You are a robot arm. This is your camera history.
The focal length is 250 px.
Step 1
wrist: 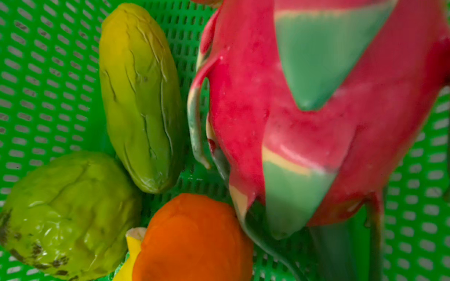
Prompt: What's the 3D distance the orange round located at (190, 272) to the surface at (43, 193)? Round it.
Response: 8 centimeters

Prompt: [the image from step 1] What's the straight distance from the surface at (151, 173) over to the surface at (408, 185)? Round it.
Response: 13 centimeters

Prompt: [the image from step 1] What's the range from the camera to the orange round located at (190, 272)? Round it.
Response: 10 centimeters

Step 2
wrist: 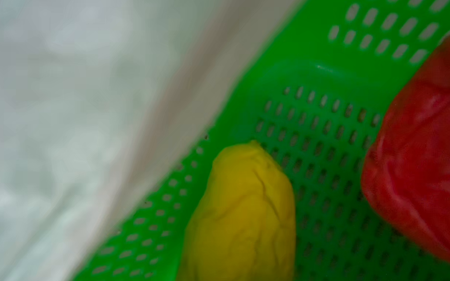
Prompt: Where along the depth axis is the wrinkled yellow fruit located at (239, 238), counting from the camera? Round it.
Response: 10 centimeters

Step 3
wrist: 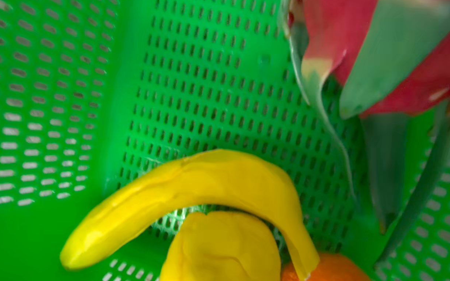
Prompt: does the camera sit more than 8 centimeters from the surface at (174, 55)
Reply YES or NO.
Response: YES

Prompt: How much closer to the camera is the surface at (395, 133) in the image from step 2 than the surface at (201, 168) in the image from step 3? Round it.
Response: 6 centimeters

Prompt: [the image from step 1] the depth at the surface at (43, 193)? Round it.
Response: 12 centimeters

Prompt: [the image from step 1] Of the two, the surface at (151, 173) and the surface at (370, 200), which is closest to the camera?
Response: the surface at (370, 200)

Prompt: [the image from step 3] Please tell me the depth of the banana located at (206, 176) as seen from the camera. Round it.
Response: 14 centimeters

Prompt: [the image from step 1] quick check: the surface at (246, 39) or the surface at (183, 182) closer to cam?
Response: the surface at (246, 39)

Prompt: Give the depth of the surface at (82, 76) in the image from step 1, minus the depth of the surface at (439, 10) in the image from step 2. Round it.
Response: 8 centimeters

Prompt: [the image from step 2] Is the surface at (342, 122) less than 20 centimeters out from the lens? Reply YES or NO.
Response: YES

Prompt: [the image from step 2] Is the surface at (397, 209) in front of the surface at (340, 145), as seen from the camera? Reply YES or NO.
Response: YES

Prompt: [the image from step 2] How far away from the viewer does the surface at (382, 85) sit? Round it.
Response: 13 centimeters

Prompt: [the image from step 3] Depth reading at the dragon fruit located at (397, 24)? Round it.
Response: 8 centimeters

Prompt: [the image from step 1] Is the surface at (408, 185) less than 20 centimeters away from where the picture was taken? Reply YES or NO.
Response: YES

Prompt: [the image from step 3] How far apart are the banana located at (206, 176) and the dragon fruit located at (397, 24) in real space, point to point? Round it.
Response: 10 centimeters

